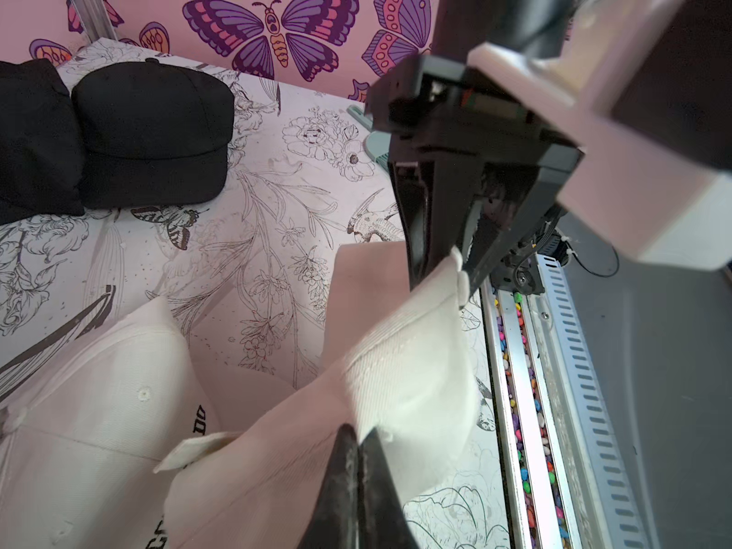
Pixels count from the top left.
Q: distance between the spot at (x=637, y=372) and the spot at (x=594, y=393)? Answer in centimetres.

7.6 centimeters

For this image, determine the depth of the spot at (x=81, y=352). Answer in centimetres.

20.1 centimeters

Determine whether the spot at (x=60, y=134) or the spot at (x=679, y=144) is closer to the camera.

the spot at (x=679, y=144)

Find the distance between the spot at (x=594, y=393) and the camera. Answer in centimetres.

36.6 centimeters

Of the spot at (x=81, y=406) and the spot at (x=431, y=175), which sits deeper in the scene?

the spot at (x=81, y=406)

